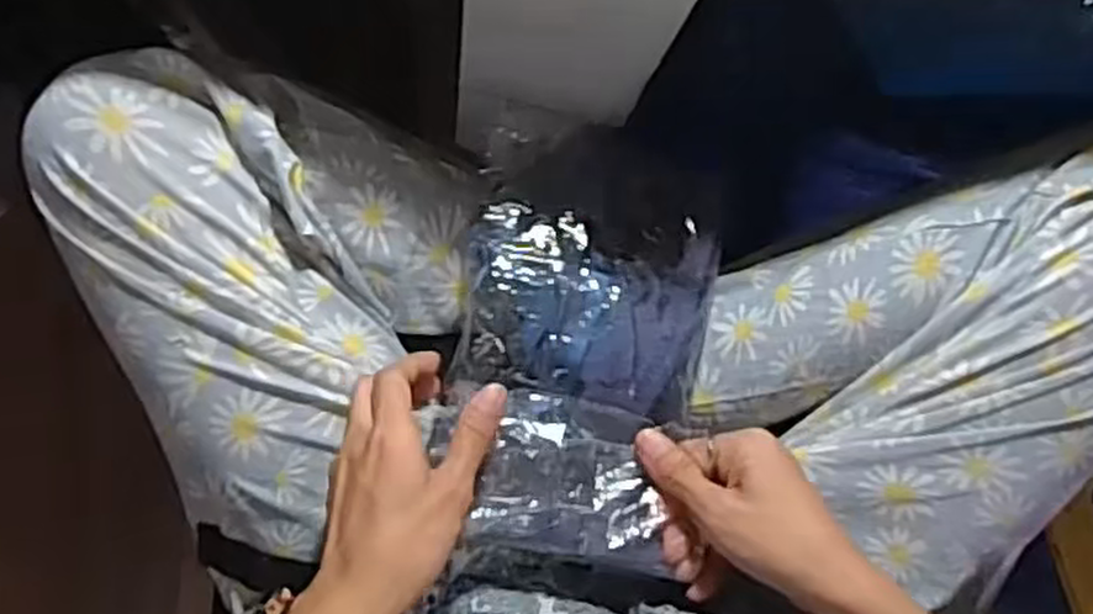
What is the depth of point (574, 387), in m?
0.480
